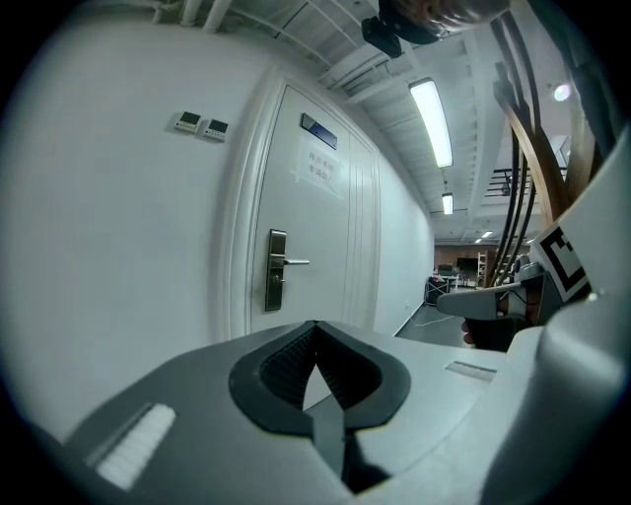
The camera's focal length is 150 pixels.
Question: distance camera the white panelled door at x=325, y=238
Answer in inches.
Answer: Around 30.3 in.

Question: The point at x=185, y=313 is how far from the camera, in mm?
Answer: The depth is 358 mm.

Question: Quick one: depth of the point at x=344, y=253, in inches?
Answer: Close to 34.5 in.

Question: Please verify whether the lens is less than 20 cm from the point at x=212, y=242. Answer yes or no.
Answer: no

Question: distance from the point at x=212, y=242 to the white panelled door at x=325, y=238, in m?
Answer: About 0.520 m apart.

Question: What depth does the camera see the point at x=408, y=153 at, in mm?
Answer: Around 1674 mm.

